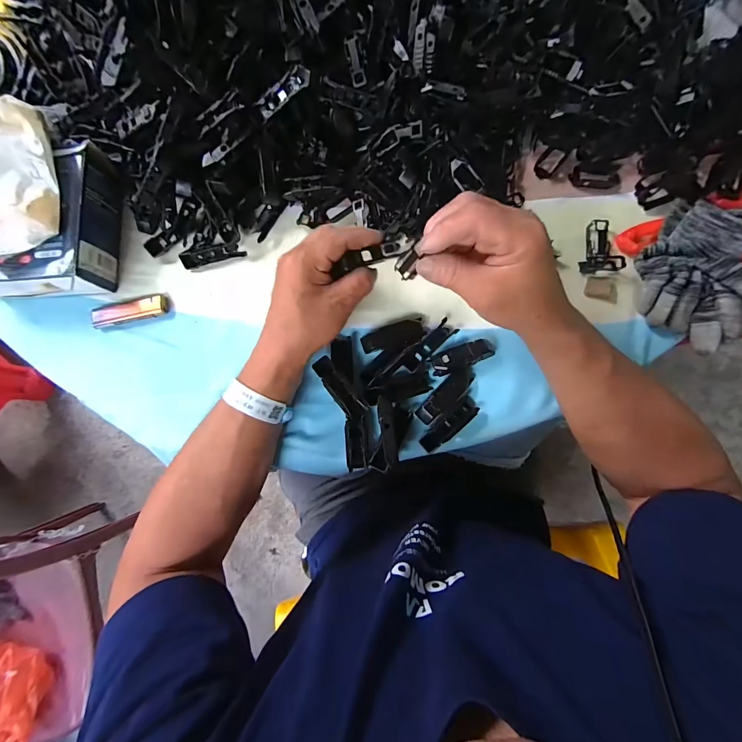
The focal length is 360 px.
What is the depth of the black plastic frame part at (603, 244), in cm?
37.2
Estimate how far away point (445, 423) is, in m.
0.35
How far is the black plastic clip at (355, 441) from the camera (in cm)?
35.9
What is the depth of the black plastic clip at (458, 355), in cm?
36.9
